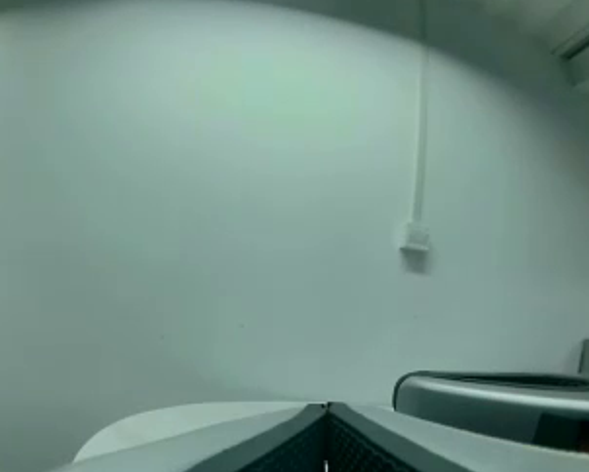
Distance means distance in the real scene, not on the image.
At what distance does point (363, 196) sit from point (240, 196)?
0.406 metres

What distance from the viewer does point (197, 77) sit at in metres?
0.991

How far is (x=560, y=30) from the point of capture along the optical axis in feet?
3.434

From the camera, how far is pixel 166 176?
93.8cm

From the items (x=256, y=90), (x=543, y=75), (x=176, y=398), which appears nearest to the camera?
(x=176, y=398)

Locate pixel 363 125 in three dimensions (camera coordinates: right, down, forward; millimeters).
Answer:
(241, -400, 1009)

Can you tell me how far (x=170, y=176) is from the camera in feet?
3.079

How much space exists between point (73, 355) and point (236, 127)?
0.942m

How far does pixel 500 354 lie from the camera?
0.935 m

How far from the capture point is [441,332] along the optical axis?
3.053ft

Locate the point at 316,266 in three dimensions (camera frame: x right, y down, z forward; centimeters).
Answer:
(7.1, 9.6, 93.1)

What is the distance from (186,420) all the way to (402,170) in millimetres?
1026

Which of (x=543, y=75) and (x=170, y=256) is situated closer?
(x=170, y=256)

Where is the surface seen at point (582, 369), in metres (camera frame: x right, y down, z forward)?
(1.368, 0.628, 0.927)

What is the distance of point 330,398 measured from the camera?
0.868 metres

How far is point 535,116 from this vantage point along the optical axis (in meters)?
1.102

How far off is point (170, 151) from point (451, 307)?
111.6 cm

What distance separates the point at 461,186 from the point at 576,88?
1190 mm

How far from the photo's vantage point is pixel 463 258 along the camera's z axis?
0.974 metres

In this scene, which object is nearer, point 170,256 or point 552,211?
point 170,256

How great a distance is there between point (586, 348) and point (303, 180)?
1532mm

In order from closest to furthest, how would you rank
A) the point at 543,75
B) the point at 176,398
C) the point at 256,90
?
the point at 176,398 → the point at 256,90 → the point at 543,75

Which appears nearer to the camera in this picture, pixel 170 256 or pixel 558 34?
pixel 170 256
